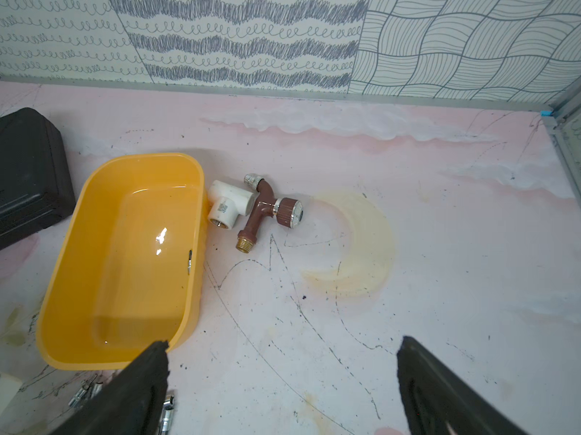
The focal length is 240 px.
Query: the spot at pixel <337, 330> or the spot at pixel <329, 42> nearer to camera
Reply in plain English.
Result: The spot at pixel <337, 330> is in front.
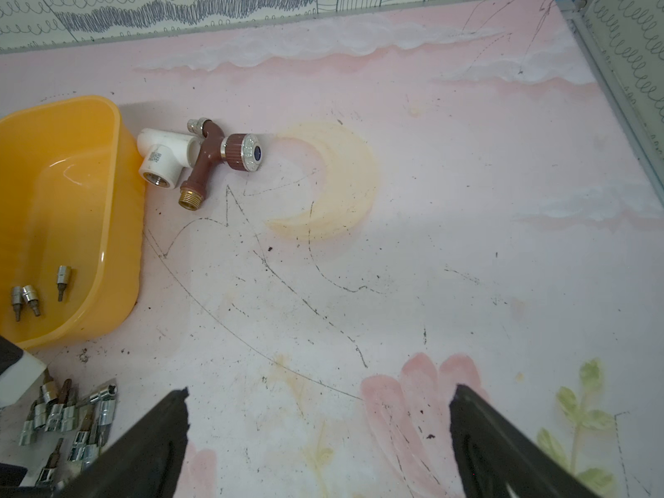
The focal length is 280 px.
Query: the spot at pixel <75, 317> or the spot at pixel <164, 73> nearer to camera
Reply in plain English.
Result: The spot at pixel <75, 317> is in front.
